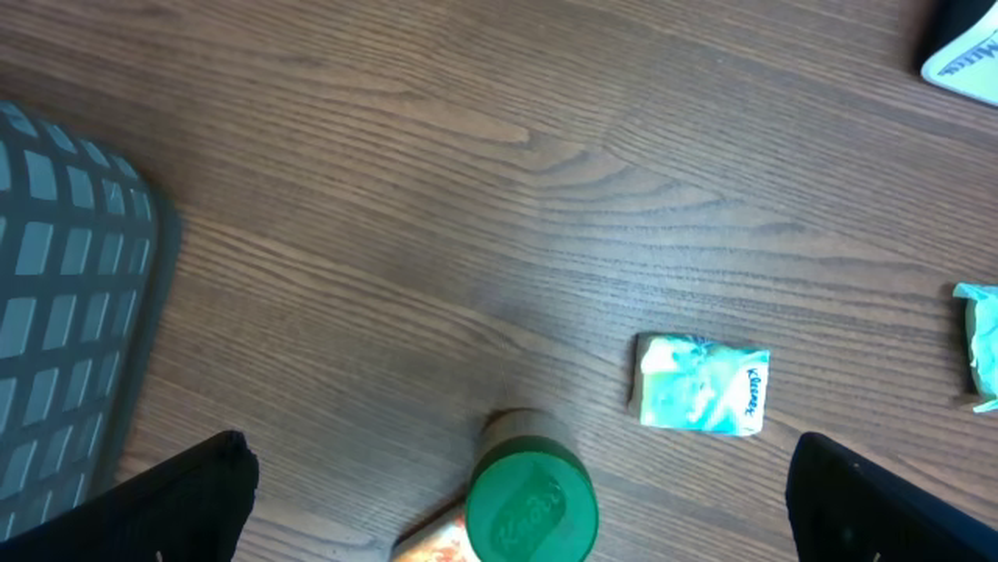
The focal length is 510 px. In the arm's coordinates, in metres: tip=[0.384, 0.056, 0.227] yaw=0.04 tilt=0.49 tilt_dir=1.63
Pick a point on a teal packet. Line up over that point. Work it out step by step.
Teal packet: at (702, 380)
Where the gripper would land: (503, 345)
Error right in the image ≈ 0.116 m
Error up in the image ≈ -0.016 m
Image right, in the arm's axes = (cos(yaw), sin(yaw)) = (cos(0.04), sin(0.04)) = (0.999, 0.040)
Image up, in the arm's axes = (-sin(yaw), cos(yaw)) = (-0.040, 0.999)
Move = error right × image right + error up × image up = 0.116 × (0.999, 0.040) + (-0.016) × (-0.040, 0.999) = (0.117, -0.011) m
Goal = tip + move = (0.384, 0.056) + (0.117, -0.011) = (0.501, 0.045) m
Length of the move = √(0.117² + (-0.011)²) = 0.118 m
Already lined up (within 0.02 m)? 0.118 ≥ 0.02, so no
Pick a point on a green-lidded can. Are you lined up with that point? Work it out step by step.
Green-lidded can: at (532, 509)
Where the gripper would land: (503, 345)
Error right in the image ≈ 0.015 m
Error up in the image ≈ -0.069 m
Image right, in the arm's axes = (cos(yaw), sin(yaw)) = (cos(0.04), sin(0.04)) = (0.999, 0.040)
Image up, in the arm's axes = (-sin(yaw), cos(yaw)) = (-0.040, 0.999)
Move = error right × image right + error up × image up = 0.015 × (0.999, 0.040) + (-0.069) × (-0.040, 0.999) = (0.018, -0.068) m
Goal = tip + move = (0.384, 0.056) + (0.018, -0.068) = (0.402, -0.012) m
Length of the move = √(0.018² + (-0.068)²) = 0.070 m
Lined up (within 0.02 m)? 0.070 ≥ 0.02, so no
